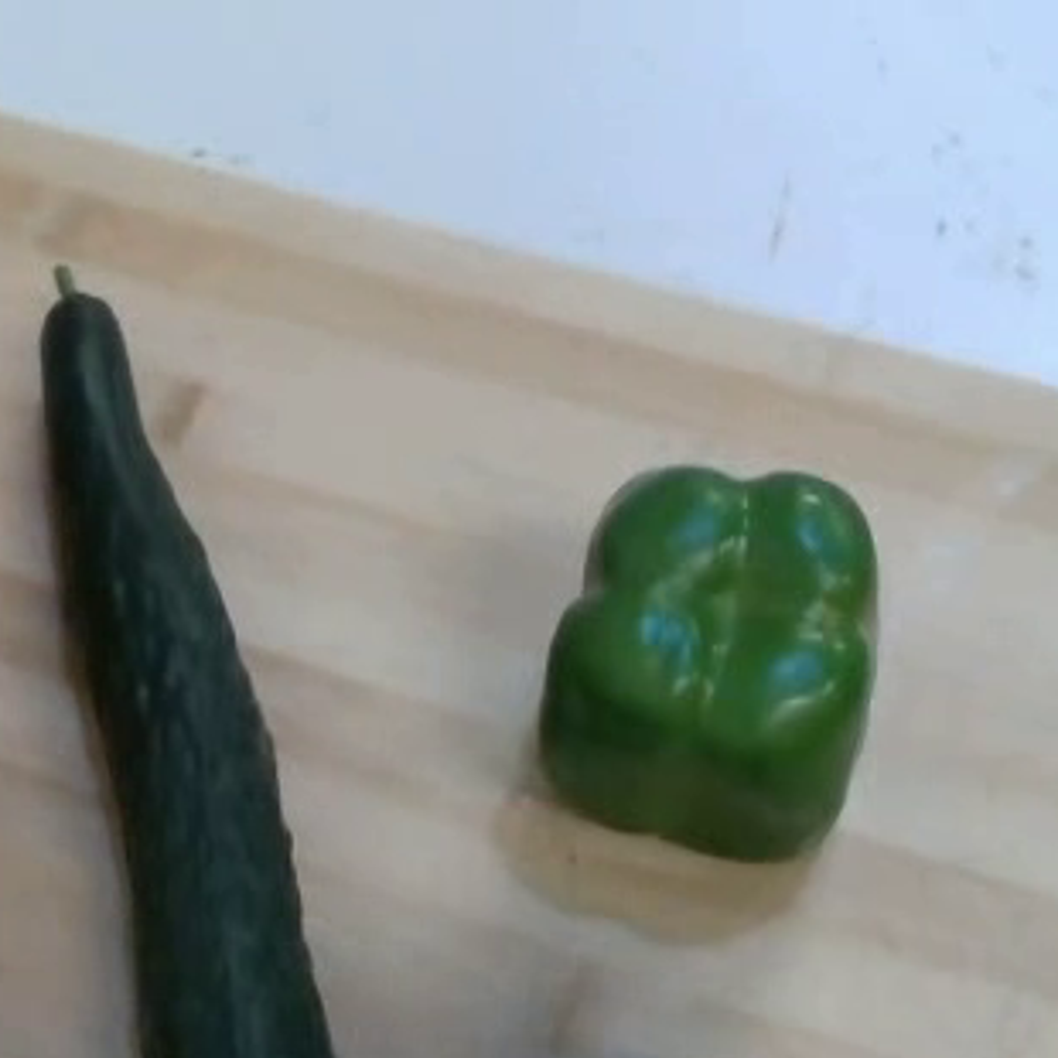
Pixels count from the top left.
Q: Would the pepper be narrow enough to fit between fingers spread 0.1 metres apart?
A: yes
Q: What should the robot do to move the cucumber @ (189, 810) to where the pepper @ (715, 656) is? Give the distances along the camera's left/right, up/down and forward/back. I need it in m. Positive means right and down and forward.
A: [0.100, -0.028, -0.030]
